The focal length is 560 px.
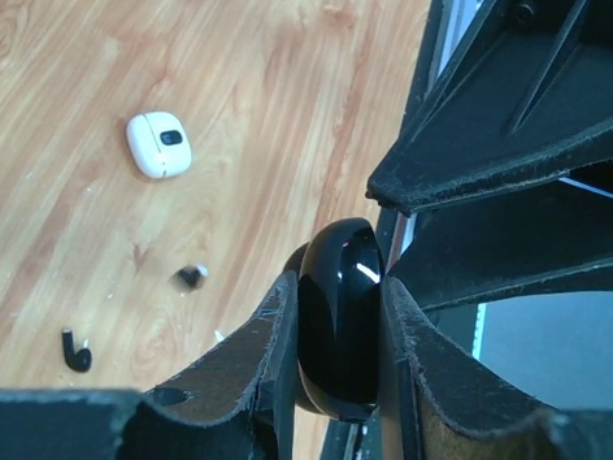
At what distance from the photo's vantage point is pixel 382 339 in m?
0.13

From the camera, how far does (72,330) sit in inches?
15.88

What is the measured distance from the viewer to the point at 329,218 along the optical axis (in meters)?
0.55

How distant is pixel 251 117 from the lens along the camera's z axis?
532 mm

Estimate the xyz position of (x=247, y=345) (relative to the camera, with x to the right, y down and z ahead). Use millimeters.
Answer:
(-10, 20, 100)

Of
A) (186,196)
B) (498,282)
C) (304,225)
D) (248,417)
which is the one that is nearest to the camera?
(248,417)

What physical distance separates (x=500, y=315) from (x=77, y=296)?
17.77 inches

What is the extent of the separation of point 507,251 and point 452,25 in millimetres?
651

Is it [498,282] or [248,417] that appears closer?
[248,417]

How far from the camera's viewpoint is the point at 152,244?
45.1 cm

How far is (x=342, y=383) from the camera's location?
138mm

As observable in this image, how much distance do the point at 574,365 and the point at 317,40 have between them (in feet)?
1.65

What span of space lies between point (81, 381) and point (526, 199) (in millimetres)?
335

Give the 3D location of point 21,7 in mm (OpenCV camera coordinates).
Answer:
(-220, -173, 445)

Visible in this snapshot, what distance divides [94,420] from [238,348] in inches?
2.54

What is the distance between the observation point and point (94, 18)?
1.555 feet

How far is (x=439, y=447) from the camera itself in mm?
65

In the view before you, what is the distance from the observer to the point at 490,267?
0.17 m

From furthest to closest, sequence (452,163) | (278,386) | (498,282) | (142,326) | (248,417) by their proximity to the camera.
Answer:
1. (142,326)
2. (498,282)
3. (452,163)
4. (278,386)
5. (248,417)

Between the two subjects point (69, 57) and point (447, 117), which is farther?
point (69, 57)

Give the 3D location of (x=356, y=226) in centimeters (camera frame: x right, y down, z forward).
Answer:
(1.3, -0.1, 14.5)

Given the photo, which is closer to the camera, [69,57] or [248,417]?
[248,417]

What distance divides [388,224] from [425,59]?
0.24 m
